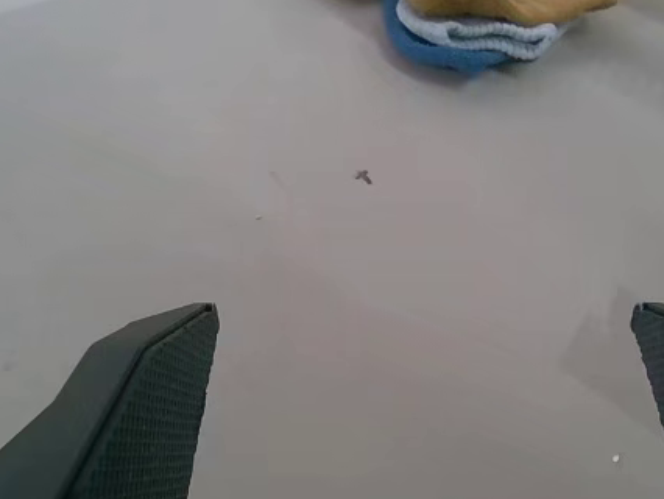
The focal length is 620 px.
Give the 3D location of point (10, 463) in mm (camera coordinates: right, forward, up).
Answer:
(-32, 61, -21)

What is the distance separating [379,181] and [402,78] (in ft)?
0.26

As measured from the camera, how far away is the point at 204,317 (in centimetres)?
9.6

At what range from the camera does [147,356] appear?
7.5cm

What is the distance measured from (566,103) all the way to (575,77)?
0.03 m

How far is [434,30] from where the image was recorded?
0.32m

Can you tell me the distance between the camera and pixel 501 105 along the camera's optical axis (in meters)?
0.31

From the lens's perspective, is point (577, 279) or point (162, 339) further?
point (577, 279)

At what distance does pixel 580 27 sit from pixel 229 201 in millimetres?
289

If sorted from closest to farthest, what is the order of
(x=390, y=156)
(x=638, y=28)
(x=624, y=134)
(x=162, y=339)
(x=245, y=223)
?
(x=162, y=339) → (x=245, y=223) → (x=390, y=156) → (x=624, y=134) → (x=638, y=28)

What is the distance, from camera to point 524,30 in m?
0.33

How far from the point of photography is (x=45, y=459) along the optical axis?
0.200ft

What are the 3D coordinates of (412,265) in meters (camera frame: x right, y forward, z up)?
(0.029, 0.223, -0.006)

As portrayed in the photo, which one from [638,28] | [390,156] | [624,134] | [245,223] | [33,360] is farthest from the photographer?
[638,28]

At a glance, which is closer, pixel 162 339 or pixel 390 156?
pixel 162 339

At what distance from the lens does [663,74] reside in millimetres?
374

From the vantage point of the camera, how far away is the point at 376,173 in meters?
0.25

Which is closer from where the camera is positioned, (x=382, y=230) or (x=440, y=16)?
(x=382, y=230)

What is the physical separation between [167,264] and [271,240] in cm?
3.7

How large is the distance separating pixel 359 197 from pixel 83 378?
178 millimetres

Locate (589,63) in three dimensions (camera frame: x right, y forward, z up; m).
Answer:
(0.155, 0.362, 0.112)

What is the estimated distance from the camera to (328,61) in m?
0.30
